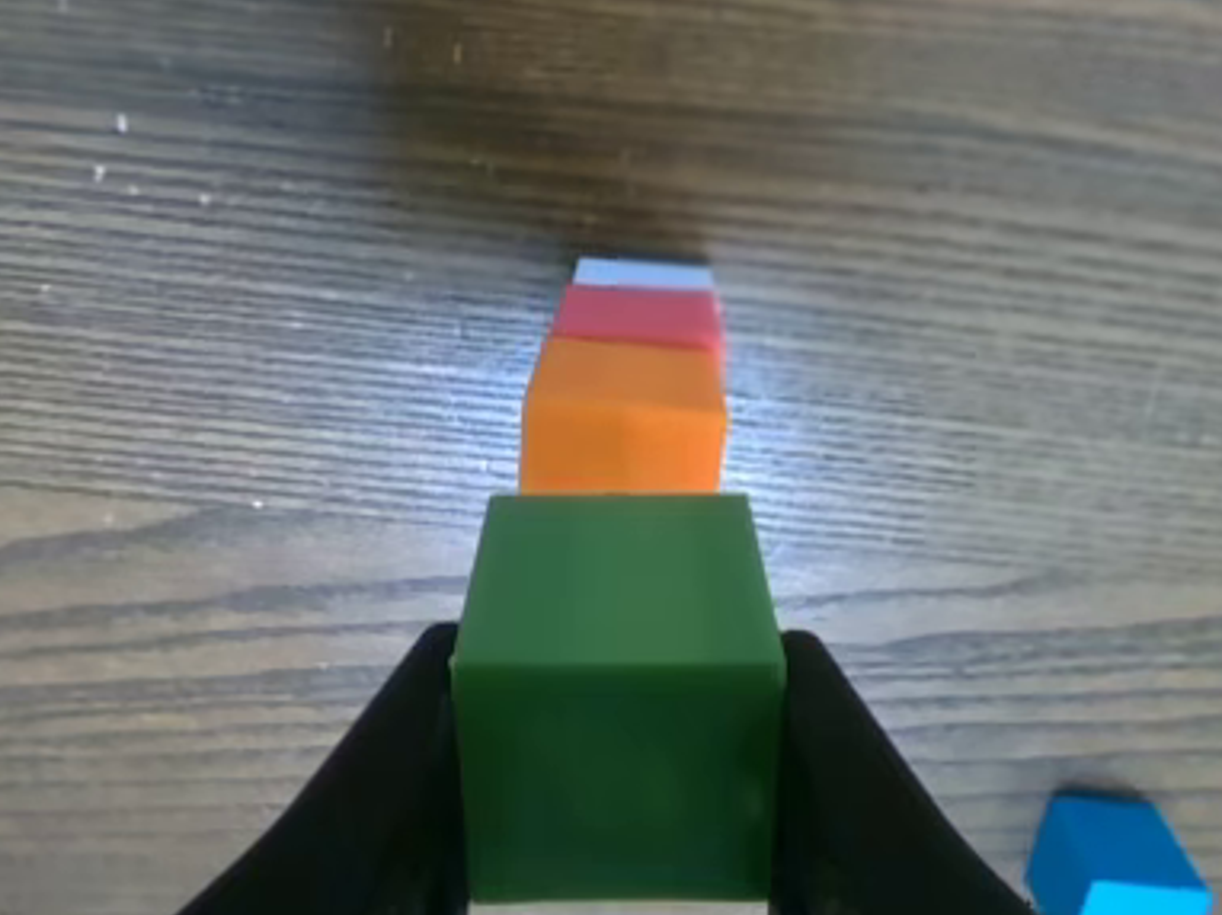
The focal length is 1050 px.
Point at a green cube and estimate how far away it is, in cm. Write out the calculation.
Location: (622, 670)
Edge pixels: (455, 699), (782, 699)
Apparent size = 782 - 455 = 327 px
Physical size ~ 2.5 cm
Distance from the camera = focal length * physical size / apparent size = 1050 * 2.5 / 327 = 8.0 cm
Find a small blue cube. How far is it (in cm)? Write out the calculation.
Location: (1111, 878)
Edge pixels: (1031, 862), (1188, 862)
Apparent size = 1188 - 1031 = 157 px
Physical size ~ 3.3 cm
Distance from the camera = focal length * physical size / apparent size = 1050 * 3.3 / 157 = 22.1 cm
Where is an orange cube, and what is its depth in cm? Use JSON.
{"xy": [628, 423], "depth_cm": 13.2}
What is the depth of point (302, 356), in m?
0.211
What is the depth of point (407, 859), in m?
0.059
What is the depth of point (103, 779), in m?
0.244
